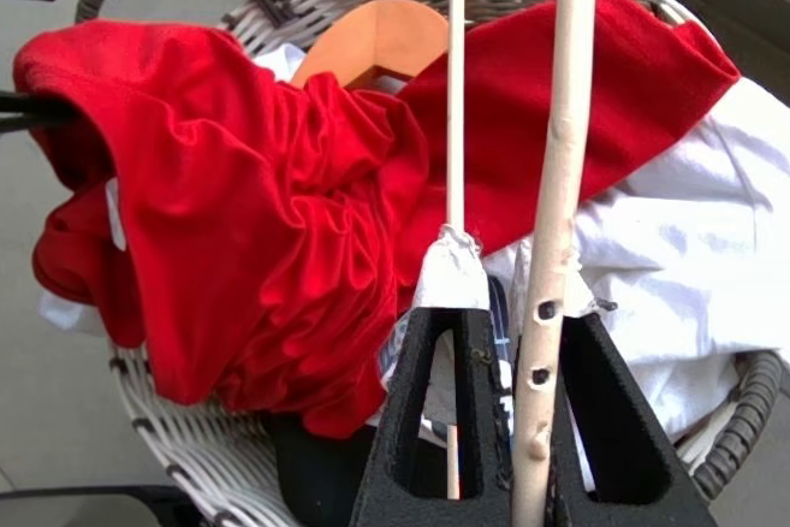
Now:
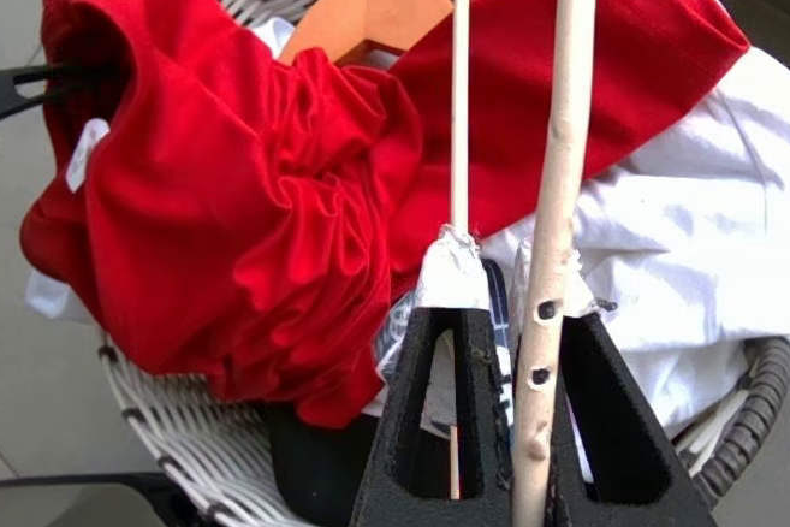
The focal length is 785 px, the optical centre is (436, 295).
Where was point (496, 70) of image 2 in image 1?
[497, 95]
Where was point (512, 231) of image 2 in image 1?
[513, 248]
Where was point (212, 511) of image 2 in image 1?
[218, 519]
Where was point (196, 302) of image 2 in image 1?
[210, 313]
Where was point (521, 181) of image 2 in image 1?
[521, 200]
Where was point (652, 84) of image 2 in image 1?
[647, 110]
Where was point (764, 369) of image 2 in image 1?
[753, 380]
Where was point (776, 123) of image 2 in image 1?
[765, 149]
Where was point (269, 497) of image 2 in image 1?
[275, 507]
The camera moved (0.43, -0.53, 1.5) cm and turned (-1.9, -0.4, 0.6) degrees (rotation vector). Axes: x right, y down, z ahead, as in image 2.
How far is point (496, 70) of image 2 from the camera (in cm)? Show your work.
Same point in image 1: (497, 95)
Lens distortion: small
Corrected for the turn = (497, 95) rotated by (1.9, 0.4, -0.6) degrees = (501, 66)
Parallax in x = 501 - 496 = 5 px, too small to triangulate
Depth by eye ≈ 33.1 cm
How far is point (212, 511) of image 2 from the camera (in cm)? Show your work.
Same point in image 1: (218, 519)
Lens distortion: small
Corrected for the turn = (218, 519) rotated by (1.9, 0.4, -0.6) degrees = (228, 493)
Parallax in y = 493 - 511 = -18 px
Pixels from centre = 493 - 295 = 198 px
Depth = (focal length * move down - pixels from centre * move ahead) / parallax = (785 * (-0.53) - 198 * 1.5) / (-18) = (-416.05 - 297) / (-18) = -713.05 / (-18) = 39.6 cm
